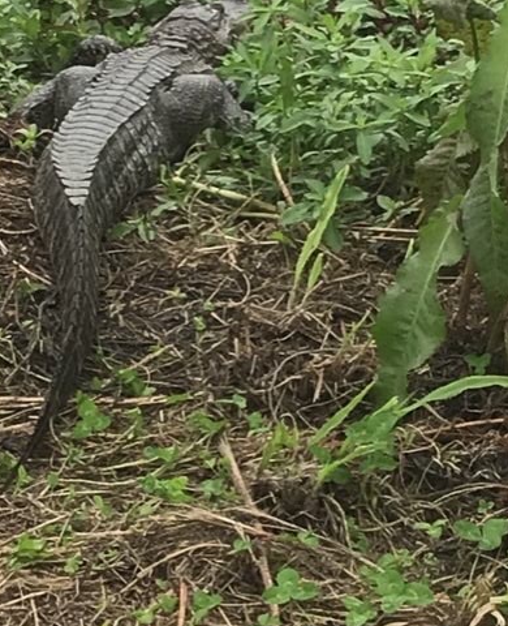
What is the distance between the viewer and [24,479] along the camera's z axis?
2.82 metres

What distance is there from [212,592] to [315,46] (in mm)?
1650

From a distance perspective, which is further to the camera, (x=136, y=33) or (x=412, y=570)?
(x=136, y=33)

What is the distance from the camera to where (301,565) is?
8.81 feet

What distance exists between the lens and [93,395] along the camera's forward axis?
3.07m

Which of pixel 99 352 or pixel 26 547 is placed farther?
pixel 99 352

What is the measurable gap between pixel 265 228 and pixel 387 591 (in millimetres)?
1216

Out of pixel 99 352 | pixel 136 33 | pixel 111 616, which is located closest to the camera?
pixel 111 616

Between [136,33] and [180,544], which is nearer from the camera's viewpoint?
[180,544]

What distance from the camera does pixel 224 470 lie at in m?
2.87

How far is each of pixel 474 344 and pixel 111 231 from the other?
3.21ft

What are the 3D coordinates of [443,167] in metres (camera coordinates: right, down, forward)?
(0.39, -0.30, 3.05)

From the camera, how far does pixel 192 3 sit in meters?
4.48

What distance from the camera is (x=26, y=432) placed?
2.95m

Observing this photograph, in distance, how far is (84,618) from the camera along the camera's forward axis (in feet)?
8.38

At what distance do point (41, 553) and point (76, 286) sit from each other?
0.76 metres

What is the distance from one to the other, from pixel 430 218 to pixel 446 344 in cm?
32

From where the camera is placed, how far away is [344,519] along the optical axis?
2776mm

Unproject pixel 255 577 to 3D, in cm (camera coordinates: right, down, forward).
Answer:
(0, 48, 266)

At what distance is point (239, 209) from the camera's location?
11.9 ft

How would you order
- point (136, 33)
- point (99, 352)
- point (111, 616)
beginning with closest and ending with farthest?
point (111, 616)
point (99, 352)
point (136, 33)

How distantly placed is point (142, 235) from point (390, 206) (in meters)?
0.61

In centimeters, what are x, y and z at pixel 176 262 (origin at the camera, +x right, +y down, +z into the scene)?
(-19, -12, 348)
